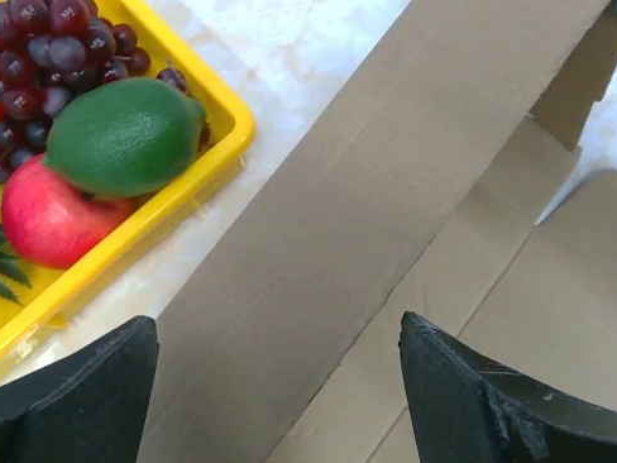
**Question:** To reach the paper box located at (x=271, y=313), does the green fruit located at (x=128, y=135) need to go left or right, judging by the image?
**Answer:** Right

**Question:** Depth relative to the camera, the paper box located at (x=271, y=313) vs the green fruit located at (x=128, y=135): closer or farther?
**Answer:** Closer

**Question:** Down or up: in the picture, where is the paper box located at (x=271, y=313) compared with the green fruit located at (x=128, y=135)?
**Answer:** Down

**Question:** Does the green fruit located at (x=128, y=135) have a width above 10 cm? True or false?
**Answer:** False

